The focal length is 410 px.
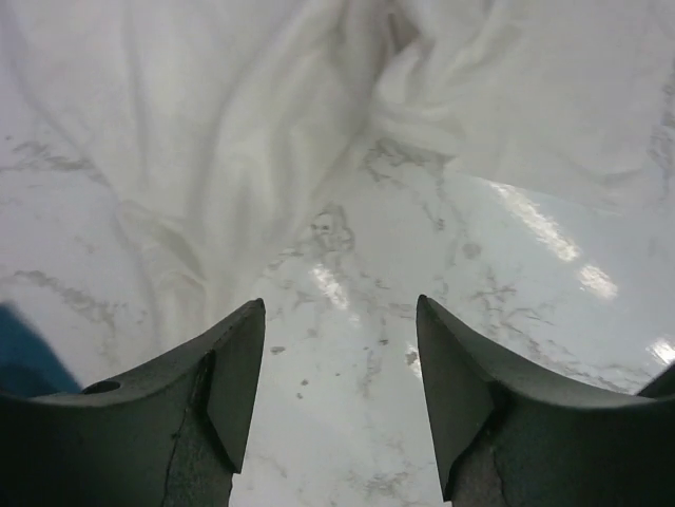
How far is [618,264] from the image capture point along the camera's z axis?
29.8 cm

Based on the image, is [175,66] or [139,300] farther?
[139,300]

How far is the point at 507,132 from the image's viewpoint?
11.40 inches

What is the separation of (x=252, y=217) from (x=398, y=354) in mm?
152

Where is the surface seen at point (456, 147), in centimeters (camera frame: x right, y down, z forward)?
(7.9, -7.6, 29.0)

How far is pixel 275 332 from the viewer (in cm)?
32.2

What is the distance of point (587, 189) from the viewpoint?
29.2 cm

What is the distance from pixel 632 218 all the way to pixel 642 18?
0.133 metres

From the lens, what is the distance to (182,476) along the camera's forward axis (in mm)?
75

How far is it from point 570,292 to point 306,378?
210 mm

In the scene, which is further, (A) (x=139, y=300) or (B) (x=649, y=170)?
(A) (x=139, y=300)

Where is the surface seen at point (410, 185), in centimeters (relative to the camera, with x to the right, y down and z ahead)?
(4.8, -5.0, 29.9)

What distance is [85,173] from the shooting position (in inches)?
12.31

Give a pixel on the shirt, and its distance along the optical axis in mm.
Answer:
[264, 137], 301 mm

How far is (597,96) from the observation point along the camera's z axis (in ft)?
0.927

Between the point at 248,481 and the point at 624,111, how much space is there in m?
0.401

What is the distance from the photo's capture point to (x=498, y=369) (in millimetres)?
84

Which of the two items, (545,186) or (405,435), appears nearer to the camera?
(545,186)
